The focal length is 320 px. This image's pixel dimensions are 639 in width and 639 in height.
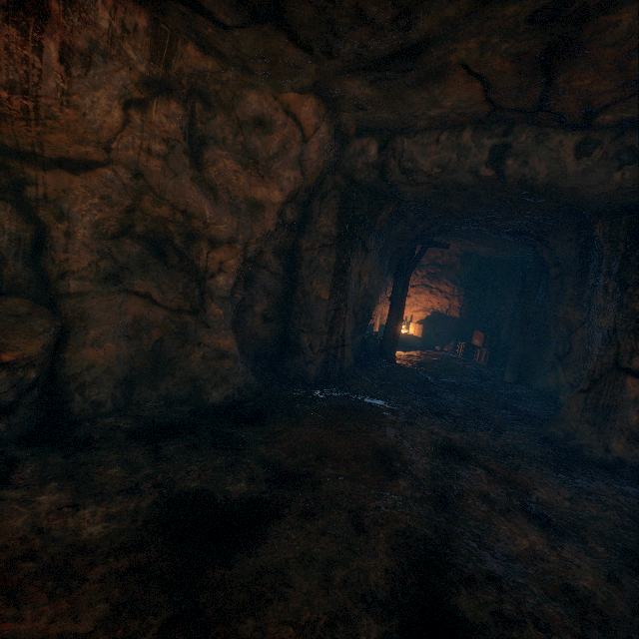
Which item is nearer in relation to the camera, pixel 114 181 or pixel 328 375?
pixel 114 181

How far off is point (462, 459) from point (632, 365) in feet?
10.2

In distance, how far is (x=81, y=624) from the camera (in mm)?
1909

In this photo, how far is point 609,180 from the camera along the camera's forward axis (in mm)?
5012

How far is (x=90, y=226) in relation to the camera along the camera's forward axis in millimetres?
4652

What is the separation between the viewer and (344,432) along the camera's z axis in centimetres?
465

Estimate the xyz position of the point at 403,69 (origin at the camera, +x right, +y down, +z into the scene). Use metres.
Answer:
(1.10, -3.27, 4.18)

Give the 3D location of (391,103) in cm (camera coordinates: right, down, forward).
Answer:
(114, -341, 504)

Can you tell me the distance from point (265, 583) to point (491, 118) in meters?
6.65

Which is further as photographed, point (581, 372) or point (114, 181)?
point (581, 372)

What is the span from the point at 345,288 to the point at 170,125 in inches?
175

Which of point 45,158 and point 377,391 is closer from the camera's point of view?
point 45,158

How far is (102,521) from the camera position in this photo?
8.59 ft

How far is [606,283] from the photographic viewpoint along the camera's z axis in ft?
19.9

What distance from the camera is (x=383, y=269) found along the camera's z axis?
9.80m

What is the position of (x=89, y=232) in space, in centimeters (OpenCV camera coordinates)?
(-335, -127, 465)

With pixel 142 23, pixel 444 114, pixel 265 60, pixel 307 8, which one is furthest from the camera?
pixel 444 114

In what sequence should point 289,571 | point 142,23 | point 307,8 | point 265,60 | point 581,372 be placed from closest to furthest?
point 289,571
point 307,8
point 142,23
point 265,60
point 581,372

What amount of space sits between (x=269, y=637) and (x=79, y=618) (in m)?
1.17

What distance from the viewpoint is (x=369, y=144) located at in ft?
20.4

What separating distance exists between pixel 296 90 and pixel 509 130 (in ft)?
11.5

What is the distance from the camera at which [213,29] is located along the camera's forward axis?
3398 mm

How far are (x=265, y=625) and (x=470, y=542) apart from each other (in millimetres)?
2105
